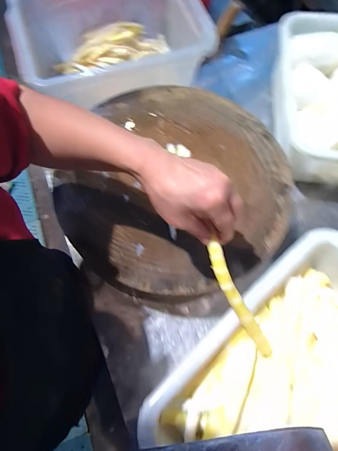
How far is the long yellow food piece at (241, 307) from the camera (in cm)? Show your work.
Endpoints: (208, 242), (265, 357)
Physical span ~ 16.0 cm
Span in the image = sqrt((265 - 208)**2 + (357 - 242)**2) = 128 px
Focal length ~ 270 px
Distance = focal length * physical span / span in the image = 270 * 16.0 / 128 = 33.8 cm
